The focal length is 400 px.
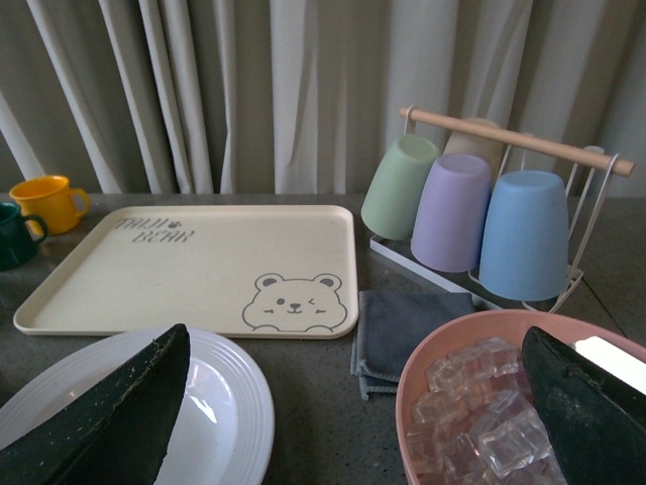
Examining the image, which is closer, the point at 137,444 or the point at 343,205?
the point at 137,444

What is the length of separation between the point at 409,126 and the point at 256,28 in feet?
0.858

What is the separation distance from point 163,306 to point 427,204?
0.312 meters

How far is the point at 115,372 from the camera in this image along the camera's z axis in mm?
79

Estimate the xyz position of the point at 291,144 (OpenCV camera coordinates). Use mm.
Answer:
(-50, -158, 623)

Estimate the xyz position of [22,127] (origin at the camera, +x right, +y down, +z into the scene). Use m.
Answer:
(-0.481, -0.191, 0.638)

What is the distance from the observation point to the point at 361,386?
14.17 inches

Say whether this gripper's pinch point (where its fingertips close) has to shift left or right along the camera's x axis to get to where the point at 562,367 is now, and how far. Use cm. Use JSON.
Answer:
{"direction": "right", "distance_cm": 4.3}

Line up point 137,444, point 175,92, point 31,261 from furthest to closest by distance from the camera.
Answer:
1. point 175,92
2. point 31,261
3. point 137,444

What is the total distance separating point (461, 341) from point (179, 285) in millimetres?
338

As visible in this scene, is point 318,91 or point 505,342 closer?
point 505,342

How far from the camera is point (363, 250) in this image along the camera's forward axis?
1.786 feet

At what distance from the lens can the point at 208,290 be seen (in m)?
0.478

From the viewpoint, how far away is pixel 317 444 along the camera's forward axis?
0.319 meters

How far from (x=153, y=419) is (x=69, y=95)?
681 millimetres

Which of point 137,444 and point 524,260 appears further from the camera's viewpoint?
point 524,260

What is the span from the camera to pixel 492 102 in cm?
57.2

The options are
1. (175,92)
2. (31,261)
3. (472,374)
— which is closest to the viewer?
(472,374)

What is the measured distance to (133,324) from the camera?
0.434 meters

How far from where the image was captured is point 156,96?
0.621 meters

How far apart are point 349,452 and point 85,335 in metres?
0.301

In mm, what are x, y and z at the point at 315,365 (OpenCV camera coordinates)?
(-8, 113, 385)

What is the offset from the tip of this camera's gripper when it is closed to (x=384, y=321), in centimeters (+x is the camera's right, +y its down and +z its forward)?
(5.4, 5.3, 31.0)

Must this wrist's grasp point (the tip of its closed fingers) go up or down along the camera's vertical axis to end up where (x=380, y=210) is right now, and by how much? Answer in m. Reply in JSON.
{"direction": "up", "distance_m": 0.064}

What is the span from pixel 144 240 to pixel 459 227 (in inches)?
16.90

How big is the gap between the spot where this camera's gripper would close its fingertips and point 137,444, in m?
0.052

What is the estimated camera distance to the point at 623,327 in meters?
0.419
